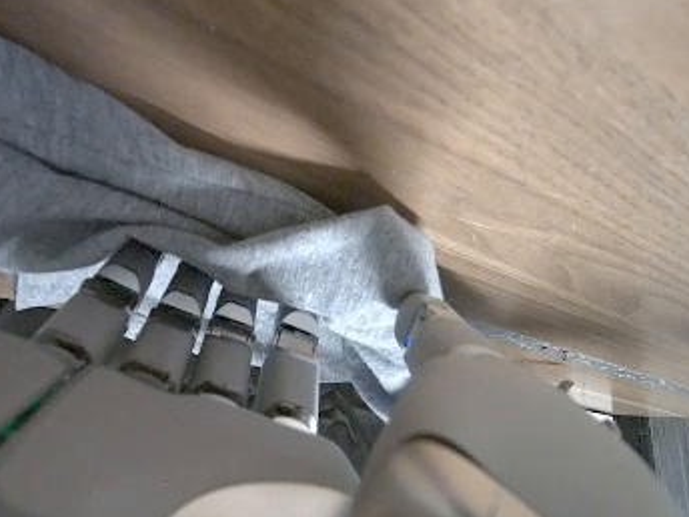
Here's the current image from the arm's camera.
(1) Let me know the depth of the surface at (235, 289).
Solution: 4.6 in
(2) Let me know the depth of the surface at (187, 431).
Solution: 2.6 in
(3) Let me know the depth of the surface at (525, 95).
Solution: 4.1 in
(4) Let me know the depth of the surface at (389, 81).
Solution: 3.9 in
(5) Let me know the depth of the surface at (669, 239).
Solution: 6.6 in
(6) Let me know the depth of the surface at (319, 87).
Solution: 3.9 in
